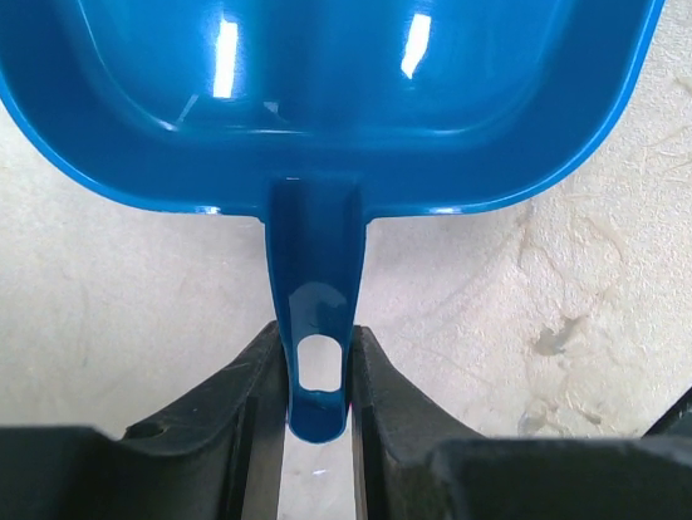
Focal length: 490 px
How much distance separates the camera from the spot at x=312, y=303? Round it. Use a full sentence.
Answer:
The distance between the lens and the spot at x=312, y=303 is 5 inches.
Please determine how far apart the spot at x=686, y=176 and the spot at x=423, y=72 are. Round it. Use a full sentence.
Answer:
The direct distance between the spot at x=686, y=176 and the spot at x=423, y=72 works out to 4 inches.
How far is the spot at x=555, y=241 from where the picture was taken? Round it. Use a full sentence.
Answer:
The spot at x=555, y=241 lies at roughly 6 inches from the camera.
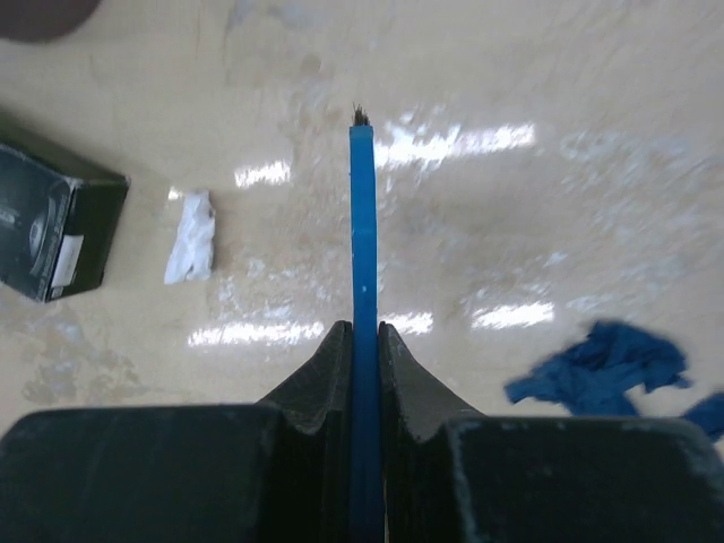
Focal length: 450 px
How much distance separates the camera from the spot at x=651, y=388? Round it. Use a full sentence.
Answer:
The distance between the lens and the spot at x=651, y=388 is 11 inches.
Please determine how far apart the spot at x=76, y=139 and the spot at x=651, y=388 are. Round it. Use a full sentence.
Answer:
The direct distance between the spot at x=76, y=139 and the spot at x=651, y=388 works out to 18 inches.
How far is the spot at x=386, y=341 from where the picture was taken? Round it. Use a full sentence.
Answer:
The spot at x=386, y=341 lies at roughly 5 inches from the camera.
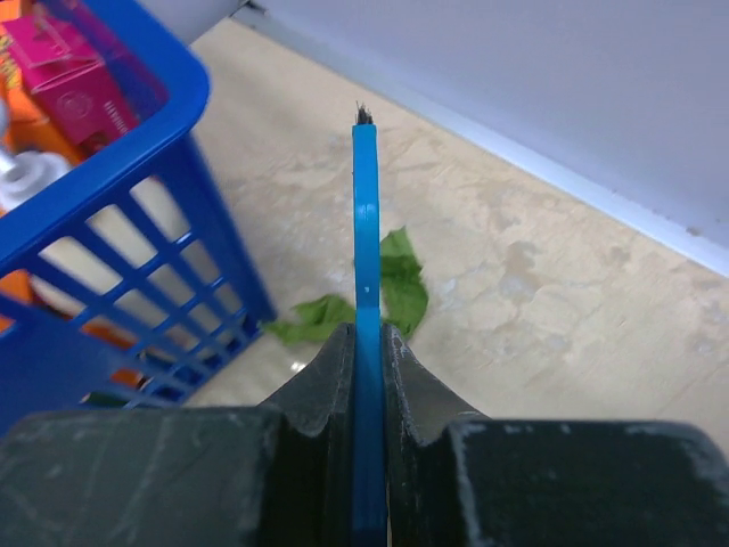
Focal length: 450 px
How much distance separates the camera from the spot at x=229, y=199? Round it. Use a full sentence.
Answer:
The distance between the lens and the spot at x=229, y=199 is 14 inches.
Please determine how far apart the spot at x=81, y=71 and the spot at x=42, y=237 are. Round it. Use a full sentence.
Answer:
The direct distance between the spot at x=81, y=71 and the spot at x=42, y=237 works out to 5 inches.
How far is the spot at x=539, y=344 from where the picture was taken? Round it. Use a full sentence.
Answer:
The spot at x=539, y=344 lies at roughly 11 inches from the camera.
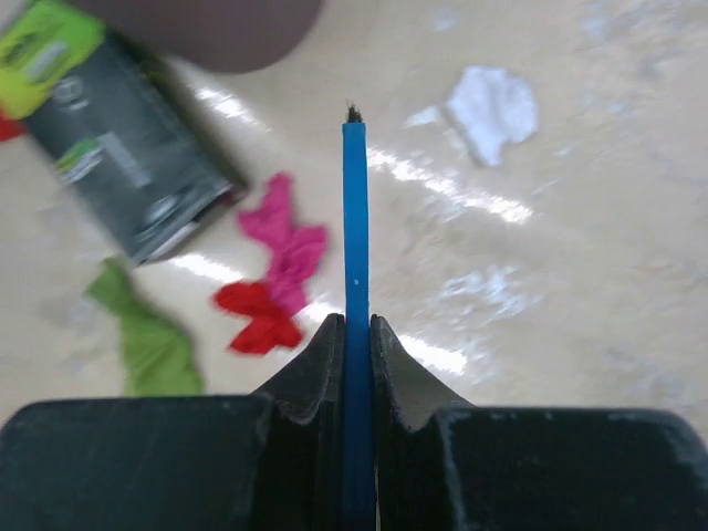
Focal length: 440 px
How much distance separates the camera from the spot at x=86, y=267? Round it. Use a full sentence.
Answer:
The distance between the lens and the spot at x=86, y=267 is 15 inches.
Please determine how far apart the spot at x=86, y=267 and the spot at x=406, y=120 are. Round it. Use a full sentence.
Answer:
The direct distance between the spot at x=86, y=267 and the spot at x=406, y=120 works out to 12 inches.
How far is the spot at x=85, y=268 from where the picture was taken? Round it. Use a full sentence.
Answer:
The spot at x=85, y=268 lies at roughly 15 inches from the camera.
